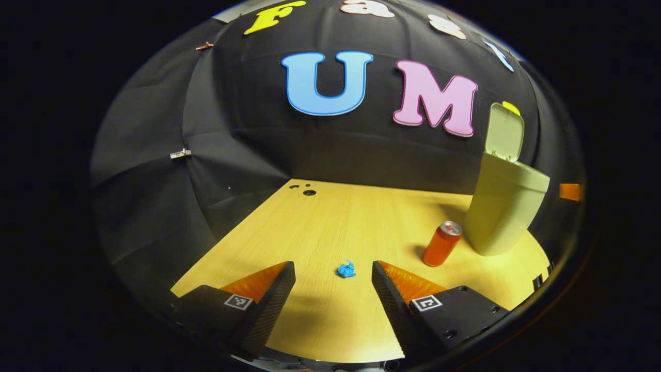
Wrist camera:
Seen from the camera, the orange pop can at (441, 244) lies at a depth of 26.7 cm.
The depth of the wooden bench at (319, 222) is 47.3 cm.
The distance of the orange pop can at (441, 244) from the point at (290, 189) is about 59.2 cm.
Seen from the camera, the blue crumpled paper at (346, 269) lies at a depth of 29.7 cm.
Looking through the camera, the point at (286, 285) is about 11.5 cm away.
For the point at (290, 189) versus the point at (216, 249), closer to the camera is the point at (216, 249).
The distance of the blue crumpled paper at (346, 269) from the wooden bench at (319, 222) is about 20.1 cm.
